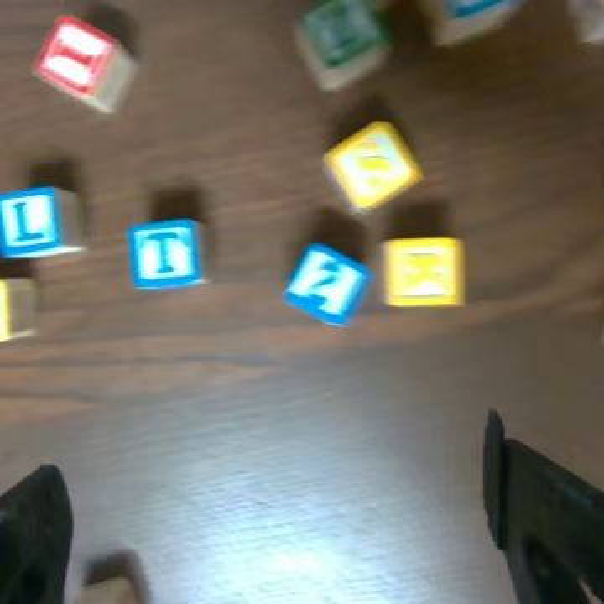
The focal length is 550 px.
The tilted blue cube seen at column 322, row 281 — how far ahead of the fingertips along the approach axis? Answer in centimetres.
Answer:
The forward offset of the tilted blue cube seen at column 322, row 281 from the gripper's fingertips along the approach axis is 16.1 centimetres.
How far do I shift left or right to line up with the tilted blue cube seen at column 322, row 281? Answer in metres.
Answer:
Compared with the fingertips, the tilted blue cube seen at column 322, row 281 sits off to the side by 0.026 metres to the right.
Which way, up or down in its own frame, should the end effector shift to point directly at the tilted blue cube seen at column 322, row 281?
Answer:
In the gripper's own frame, pointing straight at the tilted blue cube seen at column 322, row 281 requires the gripper to move down.
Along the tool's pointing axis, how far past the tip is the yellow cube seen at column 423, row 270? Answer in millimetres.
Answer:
Projected onto the approach axis, the distance from the fingertips to the yellow cube seen at column 423, row 270 comes to 159 millimetres.
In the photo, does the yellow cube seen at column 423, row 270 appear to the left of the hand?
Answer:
no
